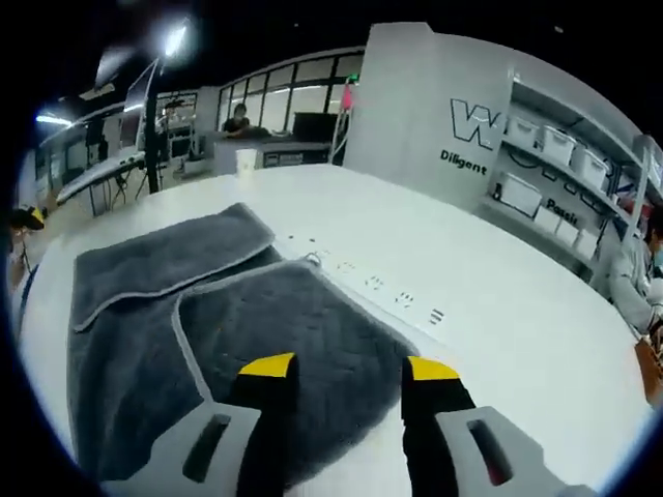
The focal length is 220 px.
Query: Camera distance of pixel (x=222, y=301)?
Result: About 7.1 inches
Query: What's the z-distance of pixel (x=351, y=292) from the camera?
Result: About 9.7 inches
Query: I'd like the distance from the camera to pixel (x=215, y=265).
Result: About 8.6 inches
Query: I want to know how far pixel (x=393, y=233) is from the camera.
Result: About 15.9 inches
